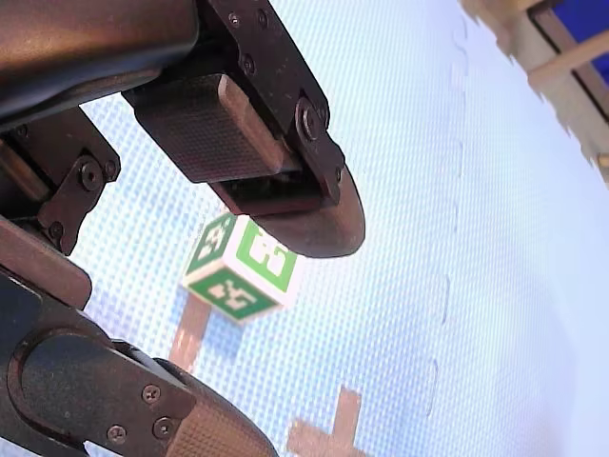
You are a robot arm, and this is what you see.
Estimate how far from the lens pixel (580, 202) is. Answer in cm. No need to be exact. Estimated at 55 cm.
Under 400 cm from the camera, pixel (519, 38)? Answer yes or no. Yes
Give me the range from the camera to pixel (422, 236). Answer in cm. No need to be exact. Approximately 38 cm.
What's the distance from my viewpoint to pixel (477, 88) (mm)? Its depth is about 484 mm.
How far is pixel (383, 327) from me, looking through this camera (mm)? 331 mm from the camera.
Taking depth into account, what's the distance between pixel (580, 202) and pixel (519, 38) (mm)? Straight line: 2196 mm.
